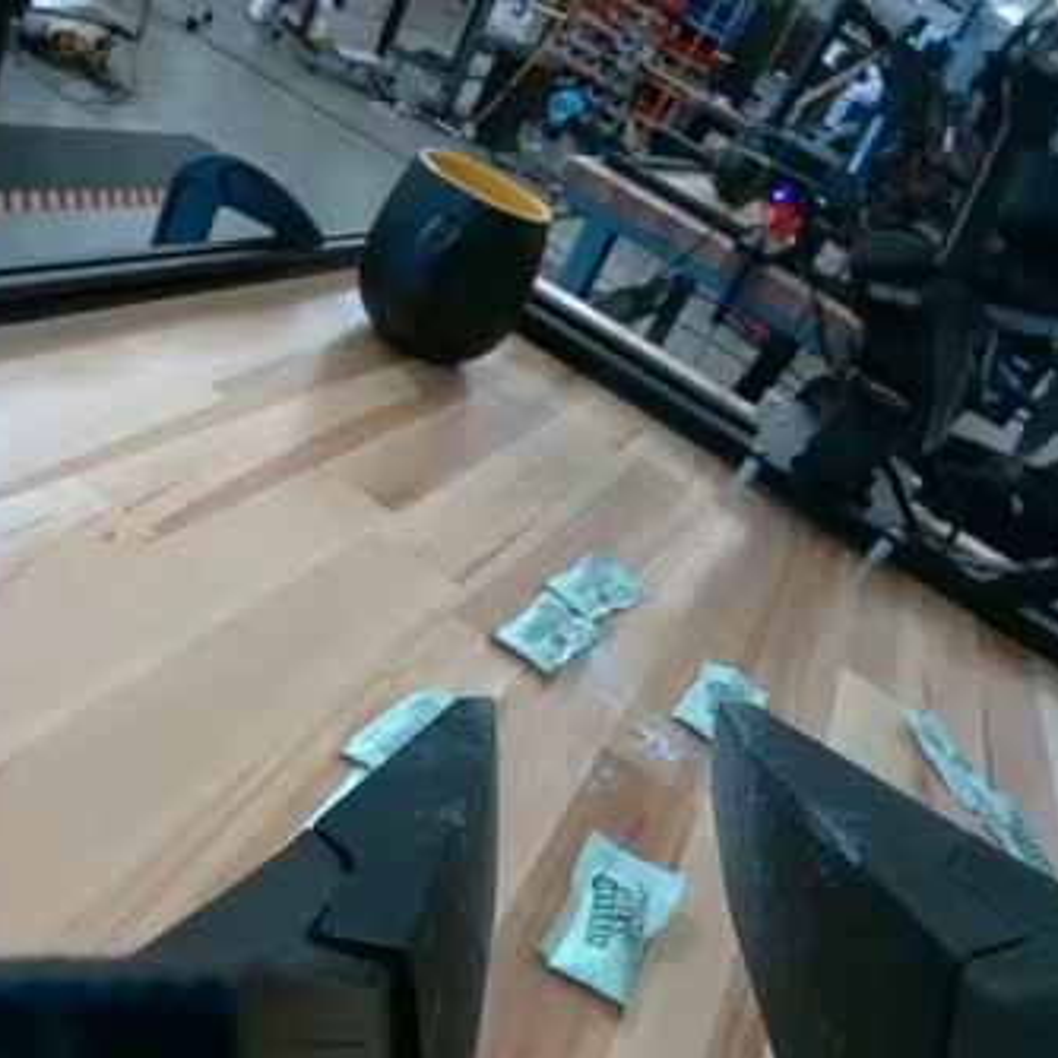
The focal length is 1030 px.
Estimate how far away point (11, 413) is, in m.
0.395
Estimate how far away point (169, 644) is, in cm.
33.4
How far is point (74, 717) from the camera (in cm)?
29.3
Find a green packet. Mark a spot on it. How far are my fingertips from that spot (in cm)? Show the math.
Where the fingertips would meet: at (618, 759), depth ~ 11.0 cm
Green packet: at (625, 891), depth ~ 33.2 cm
Forward = object depth - fingertip depth = 33.2 - 11.0 = 22.2 cm
Right of the fingertips ~ 2.3 cm
Down from the fingertips ~ 8.2 cm
Distance = sqrt(forward**2 + right**2 + down**2) = sqrt(22.2**2 + 2.3**2 + 8.2**2) = 23.8 cm
